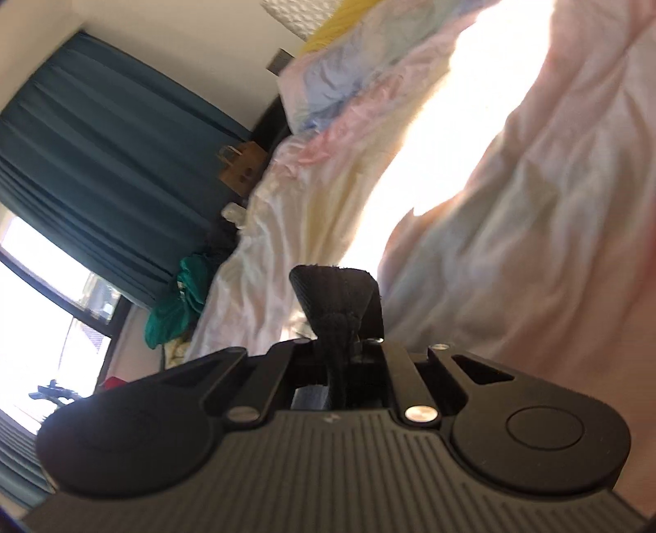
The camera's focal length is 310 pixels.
Q1. How far back from the lens is point (128, 244)? Answer in a sentence.
A1. The depth is 139 cm.

Q2. So how far away from us is the garment at pixel (176, 313) in this picture? Tell me briefly.
A2. 134 cm or so.

Q3. How far into the scene is the pastel duvet at pixel (513, 246), counting from the camera? Tell me briefly.
A3. Somewhere near 16 cm.

Q4. What's the distance from my viewpoint to the paper bag at pixel (242, 172)? Tell me briefly.
A4. Somewhere near 156 cm.

Q5. Depth estimate for point (529, 299), please. Tell me briefly.
A5. 14 cm from the camera.

Q6. Which sits in front relative to the camera, point (200, 21) or point (507, 239)? Answer in a sentence.
A6. It looks like point (507, 239) is nearer.

Q7. what depth is point (194, 69) at
Answer in a sentence.
A7. The camera is 146 cm from point (194, 69).

Q8. Need depth of point (283, 331) from the camera. Tell me briefly.
A8. Approximately 37 cm.

